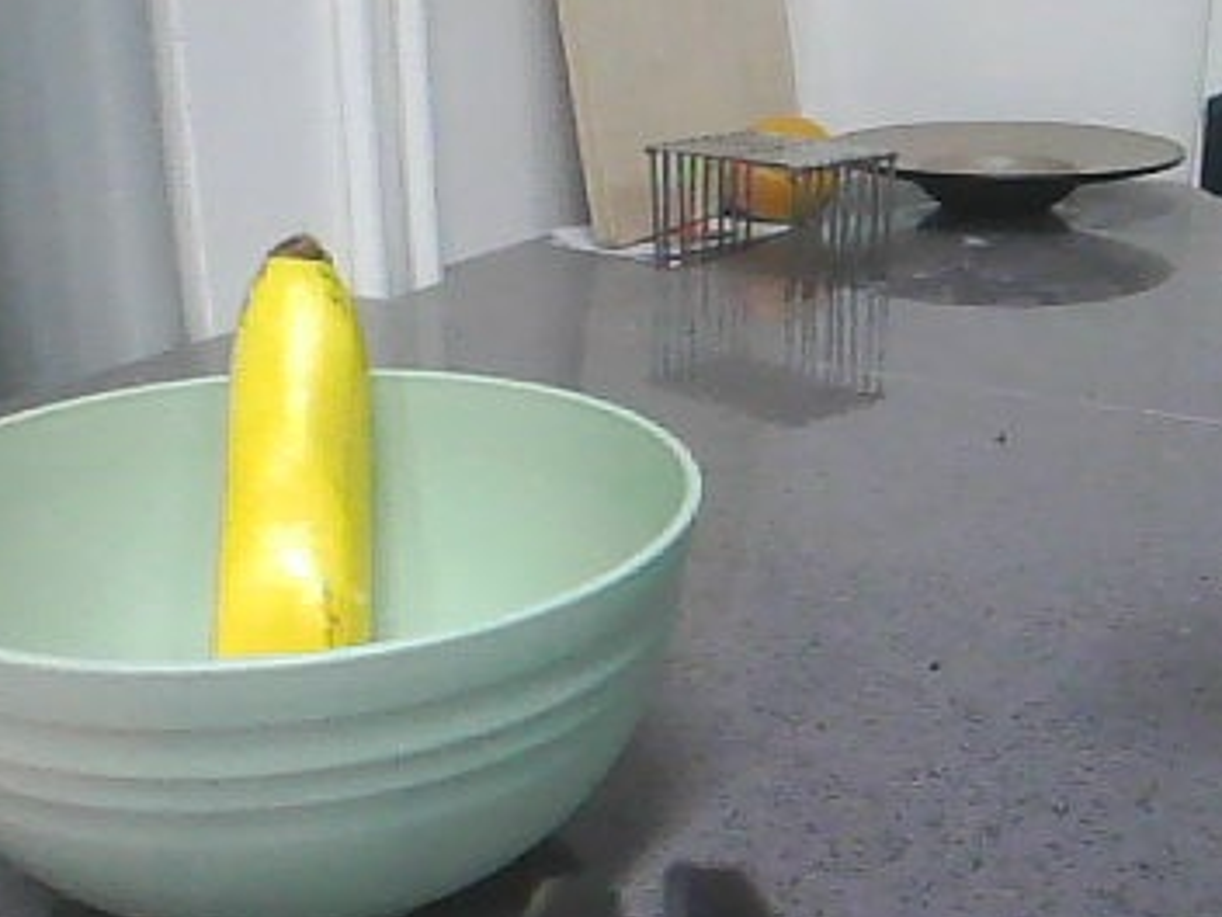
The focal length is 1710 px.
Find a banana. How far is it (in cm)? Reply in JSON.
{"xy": [300, 401], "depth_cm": 45.1}
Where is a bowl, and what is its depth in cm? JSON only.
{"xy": [22, 571], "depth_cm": 44.8}
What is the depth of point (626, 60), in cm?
105.5
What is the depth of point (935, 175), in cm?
109.8
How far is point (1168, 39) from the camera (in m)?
1.234
